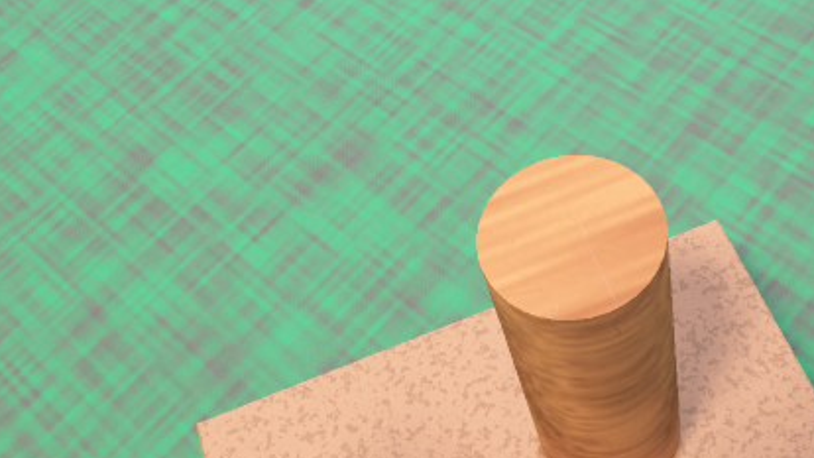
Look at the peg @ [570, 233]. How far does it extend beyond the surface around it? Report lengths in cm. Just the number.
5.8
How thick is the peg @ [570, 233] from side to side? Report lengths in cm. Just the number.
2.1
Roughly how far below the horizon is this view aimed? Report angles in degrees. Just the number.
56
